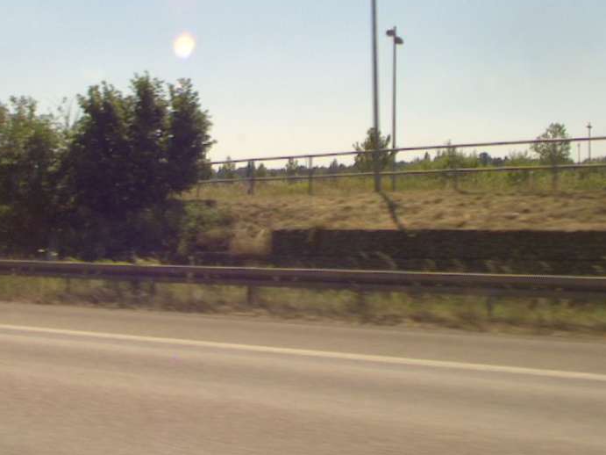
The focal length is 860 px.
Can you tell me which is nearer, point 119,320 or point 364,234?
point 119,320

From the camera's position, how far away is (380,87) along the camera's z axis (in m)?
19.5

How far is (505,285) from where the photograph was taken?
1297 centimetres

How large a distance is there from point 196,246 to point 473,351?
9.13 metres

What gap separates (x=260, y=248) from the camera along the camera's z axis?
17846mm

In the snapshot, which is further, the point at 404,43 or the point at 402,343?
the point at 404,43

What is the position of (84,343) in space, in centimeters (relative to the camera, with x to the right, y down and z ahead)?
(-278, 142, 1070)

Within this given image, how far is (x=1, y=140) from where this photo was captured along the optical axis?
69.4ft

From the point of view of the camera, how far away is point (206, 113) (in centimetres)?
2097

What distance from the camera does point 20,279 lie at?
656 inches

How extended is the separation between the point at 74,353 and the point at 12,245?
12764 mm

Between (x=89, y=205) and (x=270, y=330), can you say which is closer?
(x=270, y=330)

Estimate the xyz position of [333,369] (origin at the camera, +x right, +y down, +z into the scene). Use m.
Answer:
(0.29, 1.43, 9.24)

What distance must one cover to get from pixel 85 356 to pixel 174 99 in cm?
1220

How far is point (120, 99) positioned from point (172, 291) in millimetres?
7754

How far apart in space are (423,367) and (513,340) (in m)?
2.76

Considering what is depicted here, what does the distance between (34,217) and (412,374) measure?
1535 cm

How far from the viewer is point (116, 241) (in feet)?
64.5

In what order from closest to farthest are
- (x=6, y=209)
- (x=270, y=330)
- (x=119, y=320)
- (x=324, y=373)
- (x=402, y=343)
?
(x=324, y=373) < (x=402, y=343) < (x=270, y=330) < (x=119, y=320) < (x=6, y=209)

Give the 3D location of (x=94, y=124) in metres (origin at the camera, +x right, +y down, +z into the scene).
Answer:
(-5.00, -2.37, 20.08)

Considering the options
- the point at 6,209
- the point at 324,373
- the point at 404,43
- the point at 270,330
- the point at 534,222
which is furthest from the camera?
the point at 404,43

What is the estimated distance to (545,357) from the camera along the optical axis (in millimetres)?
10461

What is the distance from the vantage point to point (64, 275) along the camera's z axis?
16193 millimetres
